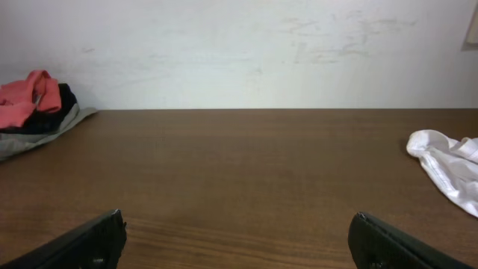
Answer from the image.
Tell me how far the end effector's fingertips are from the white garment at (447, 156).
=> Around 415 millimetres
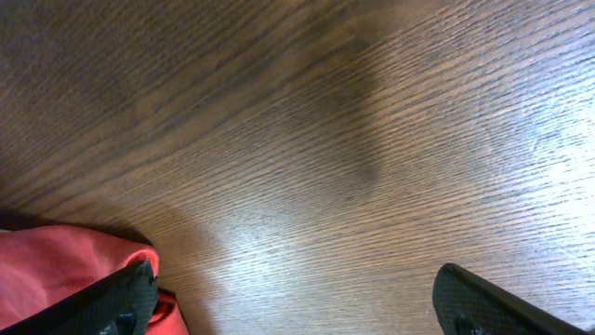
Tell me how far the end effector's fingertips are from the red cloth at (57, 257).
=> Around 186 millimetres
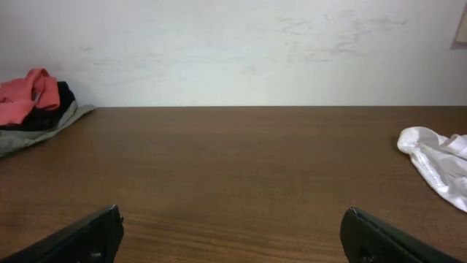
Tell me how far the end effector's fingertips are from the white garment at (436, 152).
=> Around 417 millimetres
